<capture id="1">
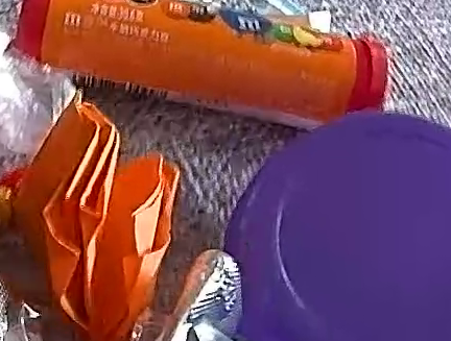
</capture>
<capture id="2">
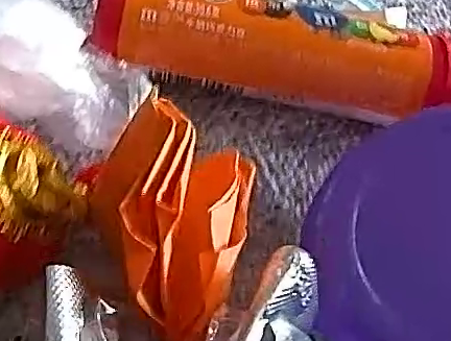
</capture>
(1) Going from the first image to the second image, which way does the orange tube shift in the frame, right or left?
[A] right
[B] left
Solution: [A] right
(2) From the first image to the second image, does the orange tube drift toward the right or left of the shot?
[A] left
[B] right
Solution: [B] right
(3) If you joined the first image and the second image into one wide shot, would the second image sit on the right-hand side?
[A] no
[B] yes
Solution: [A] no
